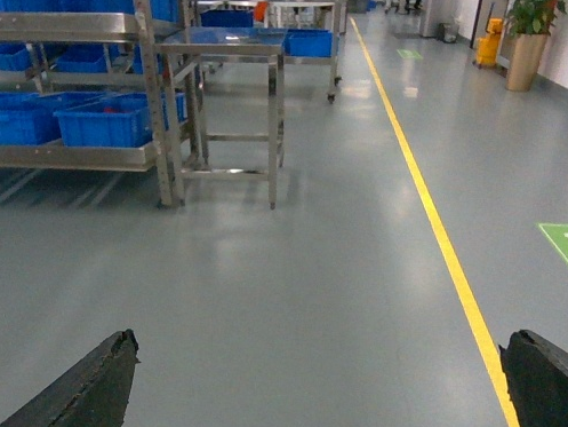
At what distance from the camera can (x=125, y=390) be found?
9.2 cm

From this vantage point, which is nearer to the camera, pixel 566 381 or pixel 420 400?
pixel 566 381

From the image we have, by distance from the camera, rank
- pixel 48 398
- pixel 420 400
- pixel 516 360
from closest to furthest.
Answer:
pixel 48 398 < pixel 516 360 < pixel 420 400

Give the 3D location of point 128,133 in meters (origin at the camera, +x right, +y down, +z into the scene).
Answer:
(-0.683, -0.350, 2.035)

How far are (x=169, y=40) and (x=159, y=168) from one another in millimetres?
577

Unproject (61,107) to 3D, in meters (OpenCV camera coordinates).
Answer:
(-1.149, -0.547, 2.384)

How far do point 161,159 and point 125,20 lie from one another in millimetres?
631

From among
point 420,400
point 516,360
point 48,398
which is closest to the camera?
point 48,398

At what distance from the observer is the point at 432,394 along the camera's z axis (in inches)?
51.39

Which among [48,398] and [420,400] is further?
[420,400]

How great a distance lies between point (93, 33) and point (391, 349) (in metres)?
1.611

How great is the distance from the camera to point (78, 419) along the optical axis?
0.239 ft

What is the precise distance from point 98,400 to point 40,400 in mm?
10

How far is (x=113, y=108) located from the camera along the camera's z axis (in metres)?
2.451

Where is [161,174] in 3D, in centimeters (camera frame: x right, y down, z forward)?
(-59.3, -18.6, 223.8)

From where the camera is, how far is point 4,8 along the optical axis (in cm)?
186.7

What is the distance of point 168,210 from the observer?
233.3 cm

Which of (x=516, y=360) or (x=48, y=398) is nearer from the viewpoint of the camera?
(x=48, y=398)

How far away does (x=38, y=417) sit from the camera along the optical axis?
0.069m

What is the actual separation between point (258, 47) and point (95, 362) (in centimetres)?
200.9

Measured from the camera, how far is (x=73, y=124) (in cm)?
203.7

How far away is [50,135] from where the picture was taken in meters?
2.228

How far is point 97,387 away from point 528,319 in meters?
1.797
